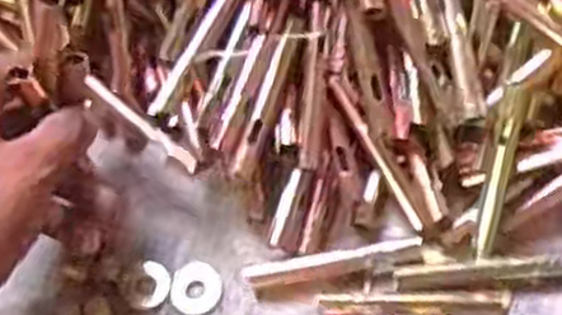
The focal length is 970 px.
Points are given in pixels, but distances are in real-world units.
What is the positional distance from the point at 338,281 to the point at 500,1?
0.501 feet

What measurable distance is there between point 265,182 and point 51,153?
0.11m

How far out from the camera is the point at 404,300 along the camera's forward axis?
441mm

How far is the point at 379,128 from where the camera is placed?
1.507 ft

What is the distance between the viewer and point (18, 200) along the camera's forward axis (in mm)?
392

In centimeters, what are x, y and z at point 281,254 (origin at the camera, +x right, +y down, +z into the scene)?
(0.0, 4.7, 47.0)

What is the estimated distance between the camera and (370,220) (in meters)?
0.47

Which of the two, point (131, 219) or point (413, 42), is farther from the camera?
point (131, 219)

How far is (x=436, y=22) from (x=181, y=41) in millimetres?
129

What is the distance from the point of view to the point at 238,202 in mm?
489

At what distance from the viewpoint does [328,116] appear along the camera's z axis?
468 millimetres

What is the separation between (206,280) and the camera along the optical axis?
47.8 centimetres

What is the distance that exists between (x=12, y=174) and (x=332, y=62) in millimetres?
162

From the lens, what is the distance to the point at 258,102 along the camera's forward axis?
1.562 feet

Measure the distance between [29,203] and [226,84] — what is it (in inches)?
4.89

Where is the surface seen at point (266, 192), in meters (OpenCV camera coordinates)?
(-0.007, 0.017, 0.481)

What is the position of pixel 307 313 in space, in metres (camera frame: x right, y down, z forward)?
(0.012, 0.074, 0.458)

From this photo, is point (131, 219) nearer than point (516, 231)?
No

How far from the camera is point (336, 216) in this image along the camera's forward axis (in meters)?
0.47

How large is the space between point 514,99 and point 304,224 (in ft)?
0.38
